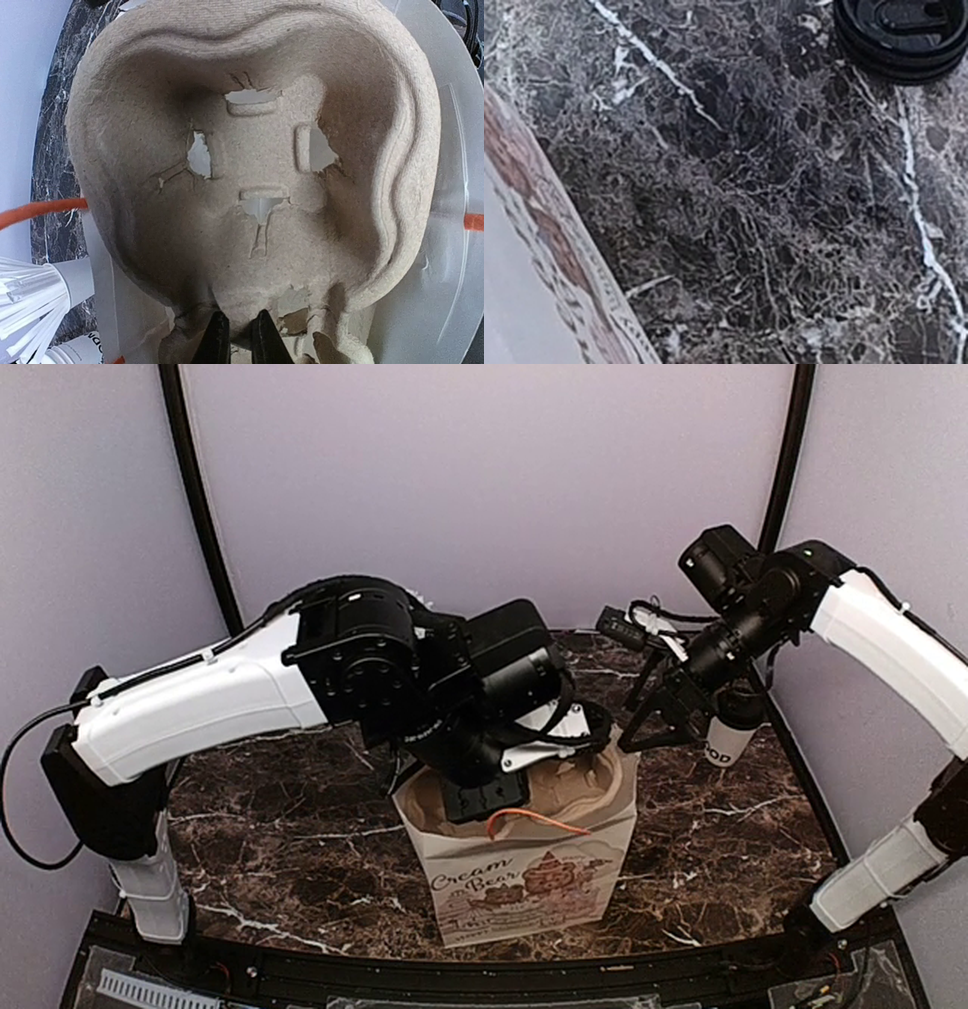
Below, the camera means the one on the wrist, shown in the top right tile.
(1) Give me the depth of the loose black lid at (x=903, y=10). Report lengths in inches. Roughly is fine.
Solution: Roughly 14 inches.
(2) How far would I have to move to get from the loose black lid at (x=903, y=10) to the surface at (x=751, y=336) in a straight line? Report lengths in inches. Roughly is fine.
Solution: Roughly 9 inches.
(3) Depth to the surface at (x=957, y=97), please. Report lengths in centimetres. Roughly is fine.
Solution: Roughly 38 centimetres.
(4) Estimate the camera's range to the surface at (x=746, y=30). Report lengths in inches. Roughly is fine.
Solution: Roughly 16 inches.
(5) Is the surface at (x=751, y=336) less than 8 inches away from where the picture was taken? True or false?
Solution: False.
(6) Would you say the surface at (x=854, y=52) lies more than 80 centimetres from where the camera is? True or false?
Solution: False.
